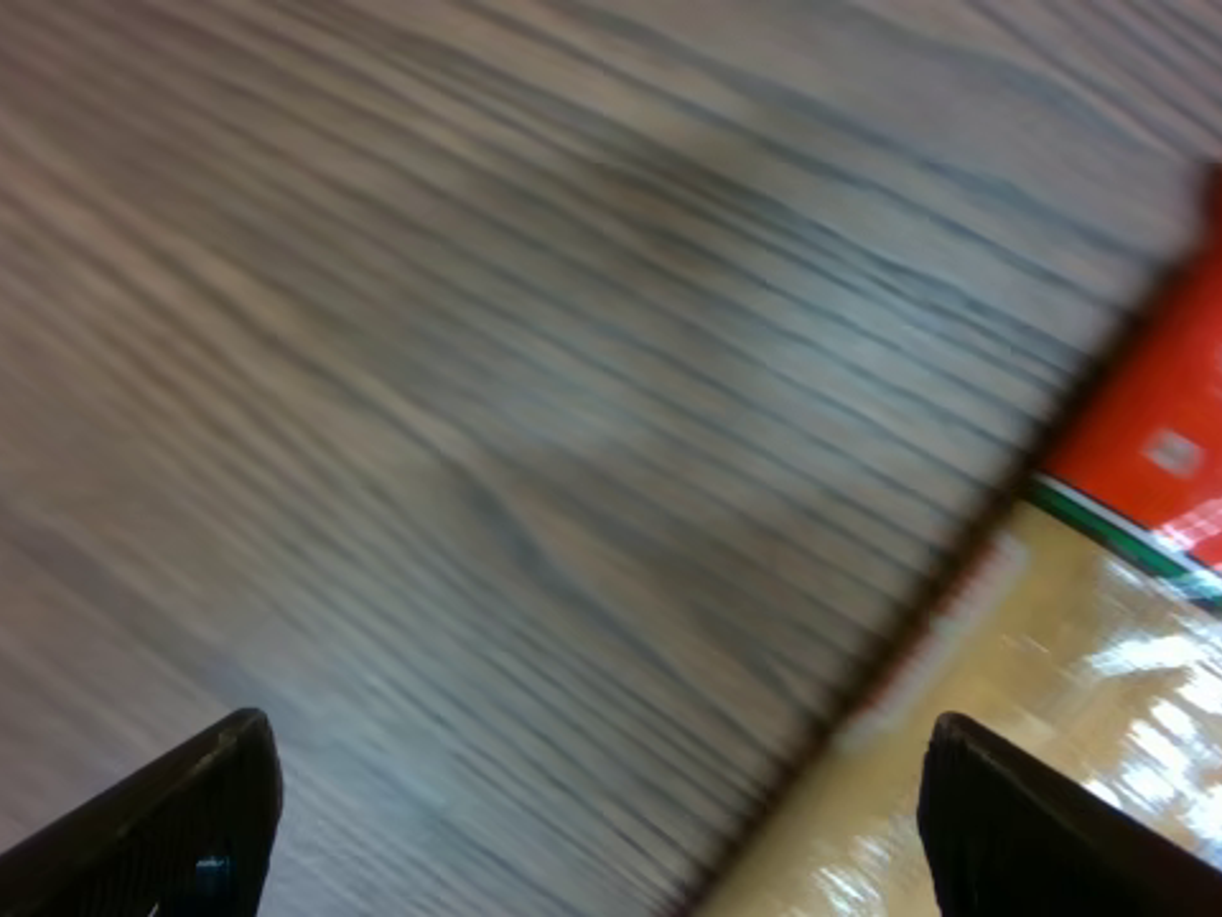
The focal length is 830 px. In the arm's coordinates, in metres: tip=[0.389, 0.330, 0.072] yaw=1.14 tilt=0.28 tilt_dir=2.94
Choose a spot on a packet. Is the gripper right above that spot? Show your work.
Packet: pixel (1172, 632)
Where the gripper would land: (621, 569)
Offset right in the picture ≈ 0.108 m
Offset up in the picture ≈ -0.008 m
Picture right, in the arm's axes = (cos(yaw), sin(yaw)) = (cos(1.14), sin(1.14)) = (0.418, 0.909)
Picture up, in the arm's axes = (-sin(yaw), cos(yaw)) = (-0.909, 0.418)
Move = offset right × picture right + offset up × picture up = 0.108 × (0.418, 0.909) + (-0.008) × (-0.909, 0.418) = (0.052, 0.095) m
Goal = tip + move = (0.389, 0.330) + (0.052, 0.095) = (0.441, 0.425) m
Distance to move = √(0.052² + 0.095²) = 0.108 m
Lined up (within 0.02 m)? 0.108 ≥ 0.02, so no
